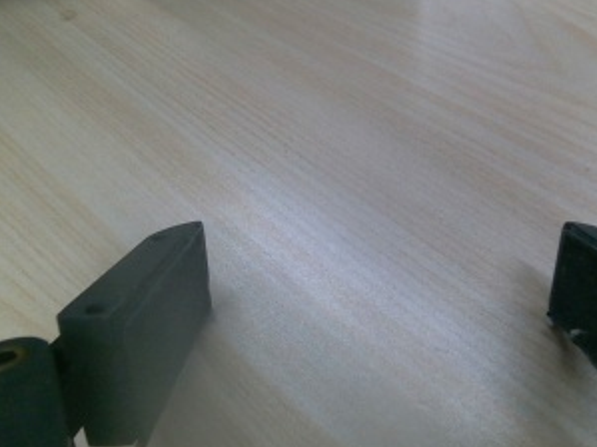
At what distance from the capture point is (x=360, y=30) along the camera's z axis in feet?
0.493

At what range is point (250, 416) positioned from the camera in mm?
95

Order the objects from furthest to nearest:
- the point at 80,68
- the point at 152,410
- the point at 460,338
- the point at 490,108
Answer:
the point at 80,68, the point at 490,108, the point at 460,338, the point at 152,410

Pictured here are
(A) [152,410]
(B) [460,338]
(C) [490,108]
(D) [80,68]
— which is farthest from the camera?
(D) [80,68]

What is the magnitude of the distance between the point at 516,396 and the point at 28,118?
0.515ft

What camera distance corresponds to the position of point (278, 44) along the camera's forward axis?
0.492ft

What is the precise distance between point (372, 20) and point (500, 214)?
86mm

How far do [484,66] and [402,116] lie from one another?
0.118ft

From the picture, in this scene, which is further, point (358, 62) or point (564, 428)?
point (358, 62)

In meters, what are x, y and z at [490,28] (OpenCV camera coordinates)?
(0.068, -0.069, 0.146)

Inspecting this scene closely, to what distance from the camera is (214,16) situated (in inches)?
6.29

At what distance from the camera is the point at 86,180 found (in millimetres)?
129

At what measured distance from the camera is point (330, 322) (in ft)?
0.337

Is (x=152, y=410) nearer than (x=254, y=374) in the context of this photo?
Yes

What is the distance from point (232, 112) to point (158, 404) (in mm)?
89

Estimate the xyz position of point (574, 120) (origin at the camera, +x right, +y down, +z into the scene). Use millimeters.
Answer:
(84, -32, 124)

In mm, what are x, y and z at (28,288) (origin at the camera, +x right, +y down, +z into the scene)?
(-66, 16, 114)

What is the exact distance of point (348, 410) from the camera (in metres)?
0.093

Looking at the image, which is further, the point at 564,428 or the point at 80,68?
the point at 80,68

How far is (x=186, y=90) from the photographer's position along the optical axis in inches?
5.63

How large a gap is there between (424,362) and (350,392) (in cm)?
1.8

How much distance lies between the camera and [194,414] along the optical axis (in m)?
0.096

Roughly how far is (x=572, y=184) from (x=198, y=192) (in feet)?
0.342
